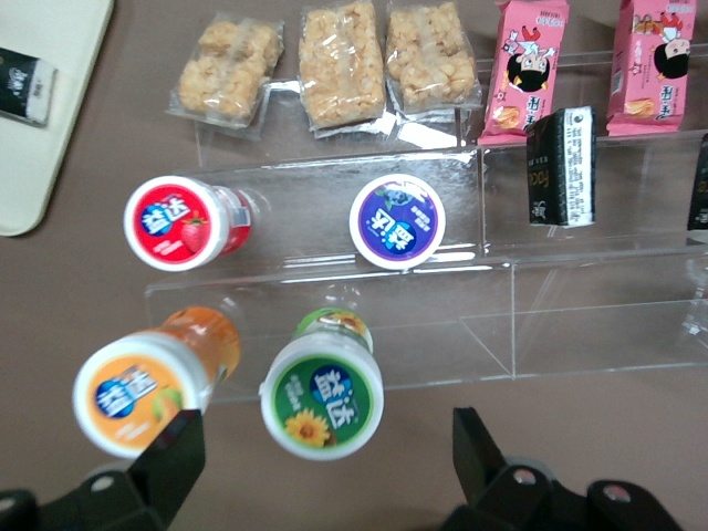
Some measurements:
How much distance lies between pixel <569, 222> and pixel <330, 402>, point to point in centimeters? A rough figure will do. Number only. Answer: 19
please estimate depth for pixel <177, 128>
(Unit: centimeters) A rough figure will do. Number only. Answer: 40
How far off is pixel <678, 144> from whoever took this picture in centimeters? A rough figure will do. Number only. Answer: 40
